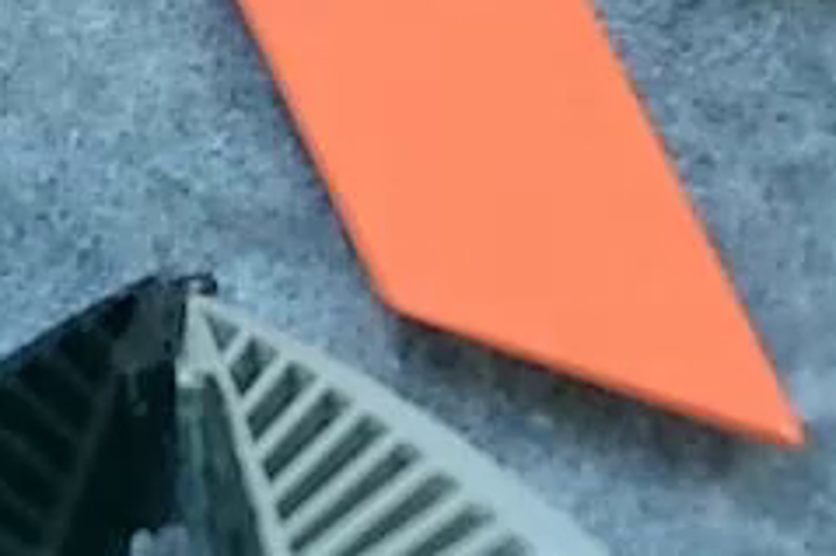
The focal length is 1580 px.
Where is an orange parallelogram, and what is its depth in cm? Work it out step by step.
Location: (470, 96)
Edge pixels: (319, 177), (606, 34)
Size in the image = √((606 - 319)² + (177 - 34)²) = 321 px
Real size ≈ 2.5 cm
Distance = focal length · real size / size in the image = 1580 · 2.5 / 321 = 12.3 cm
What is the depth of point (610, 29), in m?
0.131
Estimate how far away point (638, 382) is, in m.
0.121
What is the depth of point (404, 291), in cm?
12.2
